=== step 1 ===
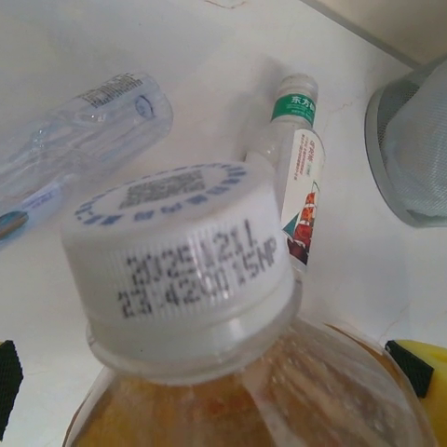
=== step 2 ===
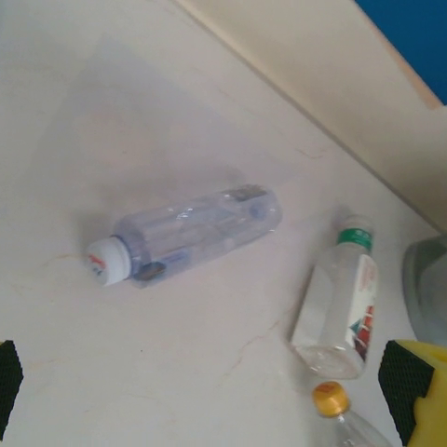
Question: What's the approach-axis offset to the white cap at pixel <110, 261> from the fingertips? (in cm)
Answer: 13.8 centimeters.

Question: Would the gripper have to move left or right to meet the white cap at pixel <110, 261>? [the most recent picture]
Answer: Left.

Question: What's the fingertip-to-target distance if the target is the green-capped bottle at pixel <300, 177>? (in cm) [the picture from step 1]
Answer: 23.2 centimeters.

